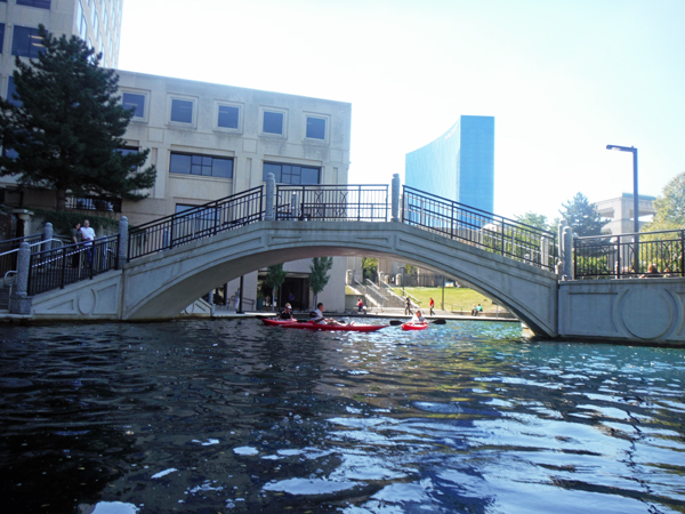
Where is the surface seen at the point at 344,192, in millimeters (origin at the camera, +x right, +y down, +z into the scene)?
(58, -2196, 17328)

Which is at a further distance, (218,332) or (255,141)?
(255,141)

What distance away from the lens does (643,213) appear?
218 ft

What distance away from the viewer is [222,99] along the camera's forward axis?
32906 mm

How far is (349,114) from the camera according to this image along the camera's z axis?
3497 centimetres

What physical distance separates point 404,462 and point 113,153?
25.2 m

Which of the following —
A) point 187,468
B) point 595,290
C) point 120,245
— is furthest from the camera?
point 120,245

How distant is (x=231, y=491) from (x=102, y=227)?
2527 centimetres

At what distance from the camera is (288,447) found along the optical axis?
3.82m

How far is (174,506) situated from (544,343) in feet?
42.7

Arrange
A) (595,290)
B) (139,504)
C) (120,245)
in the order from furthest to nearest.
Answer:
(120,245) → (595,290) → (139,504)

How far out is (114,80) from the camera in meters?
25.1

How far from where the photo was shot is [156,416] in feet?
15.1

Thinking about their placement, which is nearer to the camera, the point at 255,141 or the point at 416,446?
the point at 416,446

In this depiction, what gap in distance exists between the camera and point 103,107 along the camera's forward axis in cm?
2405

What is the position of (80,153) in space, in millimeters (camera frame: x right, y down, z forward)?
(-12022, -4741, 23359)

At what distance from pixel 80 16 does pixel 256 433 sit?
3469 cm

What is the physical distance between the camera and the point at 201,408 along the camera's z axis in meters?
4.99

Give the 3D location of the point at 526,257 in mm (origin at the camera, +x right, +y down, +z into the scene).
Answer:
(6038, 19, 16672)

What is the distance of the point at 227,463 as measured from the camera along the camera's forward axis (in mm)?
3408

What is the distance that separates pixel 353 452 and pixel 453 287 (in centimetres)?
5483

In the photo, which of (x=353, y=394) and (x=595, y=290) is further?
(x=595, y=290)

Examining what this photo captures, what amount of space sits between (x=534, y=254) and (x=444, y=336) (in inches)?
155
